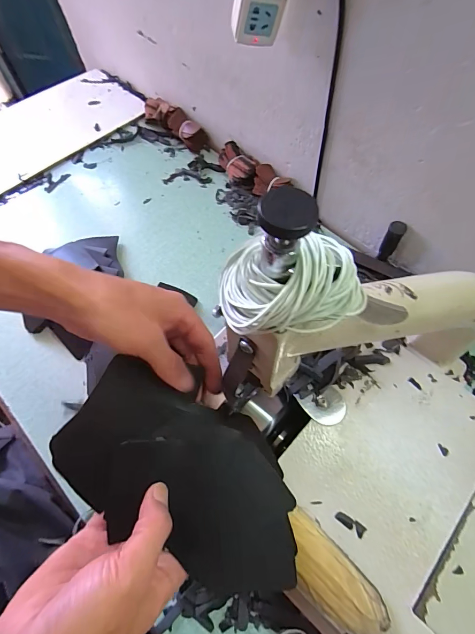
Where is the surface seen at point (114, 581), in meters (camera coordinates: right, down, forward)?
(-0.070, 0.150, 0.200)

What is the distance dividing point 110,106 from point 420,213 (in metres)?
0.695

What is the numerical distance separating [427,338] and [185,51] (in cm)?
62.5

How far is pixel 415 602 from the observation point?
25.1 centimetres

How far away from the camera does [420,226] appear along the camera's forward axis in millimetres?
494

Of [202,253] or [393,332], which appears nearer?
[393,332]

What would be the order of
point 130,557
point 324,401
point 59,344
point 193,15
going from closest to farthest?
point 130,557 → point 324,401 → point 59,344 → point 193,15

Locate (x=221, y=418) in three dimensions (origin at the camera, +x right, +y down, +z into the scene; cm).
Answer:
(-1.4, 8.8, 30.6)

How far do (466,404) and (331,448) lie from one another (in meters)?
0.134

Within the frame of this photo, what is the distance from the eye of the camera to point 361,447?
0.986 ft

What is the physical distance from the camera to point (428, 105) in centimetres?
39.6

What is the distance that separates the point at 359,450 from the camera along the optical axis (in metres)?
0.299

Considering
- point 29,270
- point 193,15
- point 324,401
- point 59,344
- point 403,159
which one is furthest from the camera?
point 193,15

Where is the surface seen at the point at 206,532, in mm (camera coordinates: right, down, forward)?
(-23, 160, 261)

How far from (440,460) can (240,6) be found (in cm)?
51.6

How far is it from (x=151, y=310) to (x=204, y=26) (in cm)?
56.5

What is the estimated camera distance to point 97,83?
82.8cm

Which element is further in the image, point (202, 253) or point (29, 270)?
point (202, 253)

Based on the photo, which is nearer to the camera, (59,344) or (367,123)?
(367,123)

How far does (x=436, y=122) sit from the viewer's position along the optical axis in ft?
1.305

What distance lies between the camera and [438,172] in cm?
42.6

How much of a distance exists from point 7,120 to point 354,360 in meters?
0.900

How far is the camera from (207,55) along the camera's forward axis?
0.596m
